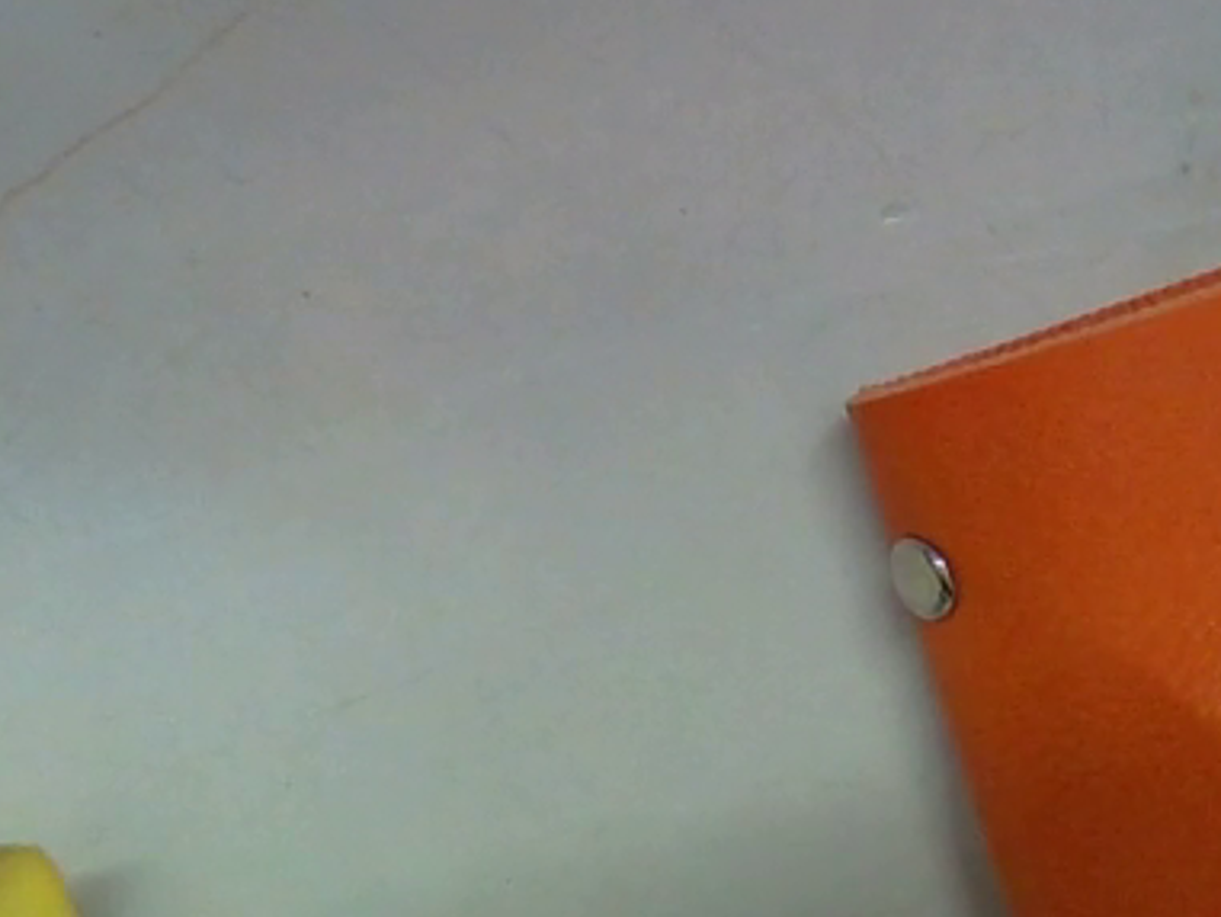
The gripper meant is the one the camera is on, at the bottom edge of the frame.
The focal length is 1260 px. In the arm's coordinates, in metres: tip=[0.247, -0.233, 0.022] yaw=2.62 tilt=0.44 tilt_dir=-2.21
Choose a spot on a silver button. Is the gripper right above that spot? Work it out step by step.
Silver button: pixel (924, 585)
Spot straight below the gripper: (696, 872)
Error right in the image: about 0.016 m
Error up in the image: about 0.024 m
Image right, in the arm's axes = (cos(yaw), sin(yaw)) = (cos(2.62), sin(2.62)) = (-0.867, 0.498)
Image up, in the arm's axes = (-sin(yaw), cos(yaw)) = (-0.498, -0.867)
Move = error right * image right + error up * image up = 0.016 * (-0.867, 0.498) + 0.024 * (-0.498, -0.867) = (-0.026, -0.013) m
New position = tip + move = (0.247, -0.233) + (-0.026, -0.013) = (0.221, -0.246) m
Length of the move = sqrt((-0.026)^2 + (-0.013)^2) = 0.029 m
Lined up (within 0.02 m)? 0.029 >= 0.02, so no
